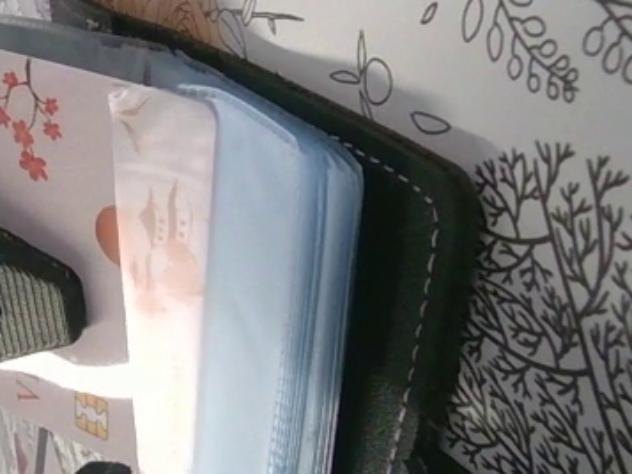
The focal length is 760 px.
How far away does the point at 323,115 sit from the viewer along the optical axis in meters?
0.099

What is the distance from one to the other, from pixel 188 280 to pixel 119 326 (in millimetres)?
30

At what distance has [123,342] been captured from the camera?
0.144 meters

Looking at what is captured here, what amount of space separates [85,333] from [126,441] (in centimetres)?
2.6

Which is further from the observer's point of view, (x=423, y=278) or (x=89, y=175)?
(x=89, y=175)

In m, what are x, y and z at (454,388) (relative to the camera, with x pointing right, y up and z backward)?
(0.016, -0.017, -0.089)

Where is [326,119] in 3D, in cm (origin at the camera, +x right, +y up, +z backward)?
(0.1, 1.5, -9.9)

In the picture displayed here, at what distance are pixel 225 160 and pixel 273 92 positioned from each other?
1.3cm

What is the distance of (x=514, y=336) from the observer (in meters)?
0.081

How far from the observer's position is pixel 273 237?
9.6 centimetres

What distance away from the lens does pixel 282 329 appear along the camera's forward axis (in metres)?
0.097

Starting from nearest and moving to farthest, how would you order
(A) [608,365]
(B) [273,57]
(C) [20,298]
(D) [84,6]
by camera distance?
(A) [608,365] < (B) [273,57] < (C) [20,298] < (D) [84,6]

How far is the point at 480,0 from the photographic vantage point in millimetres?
78

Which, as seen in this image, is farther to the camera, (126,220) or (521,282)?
(126,220)

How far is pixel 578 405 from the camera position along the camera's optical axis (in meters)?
0.076

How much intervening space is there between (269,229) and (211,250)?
0.060 feet

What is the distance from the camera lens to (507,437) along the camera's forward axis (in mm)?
85

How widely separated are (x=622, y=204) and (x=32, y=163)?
0.105 metres

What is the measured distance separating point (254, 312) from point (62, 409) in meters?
0.082

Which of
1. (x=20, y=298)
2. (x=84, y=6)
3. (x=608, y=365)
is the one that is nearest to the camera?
(x=608, y=365)

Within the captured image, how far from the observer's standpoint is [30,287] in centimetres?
14.0

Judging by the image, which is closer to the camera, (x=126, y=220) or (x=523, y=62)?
(x=523, y=62)

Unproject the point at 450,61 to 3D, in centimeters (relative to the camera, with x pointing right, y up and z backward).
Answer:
(1.4, 1.9, -8.3)
